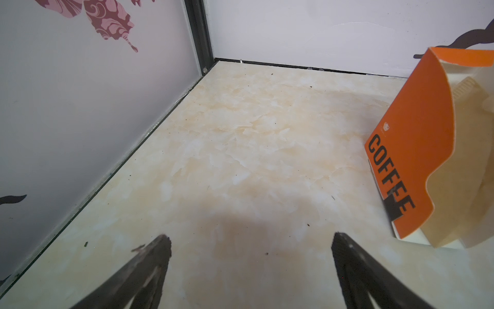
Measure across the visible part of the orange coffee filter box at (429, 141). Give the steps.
Real span ≈ 15.7 cm
Edges: (429, 48), (429, 244)
Apparent span = 244 - 48 = 196 px
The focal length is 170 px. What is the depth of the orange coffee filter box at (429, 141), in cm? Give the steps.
Distance from the camera = focal length × real span / apparent span = 170 × 15.7 / 196 = 13.6 cm
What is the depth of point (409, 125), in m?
0.154
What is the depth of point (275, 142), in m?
0.243
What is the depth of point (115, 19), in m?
0.250
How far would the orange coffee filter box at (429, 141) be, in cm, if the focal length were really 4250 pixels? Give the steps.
Distance from the camera = focal length × real span / apparent span = 4250 × 15.7 / 196 = 340.4 cm
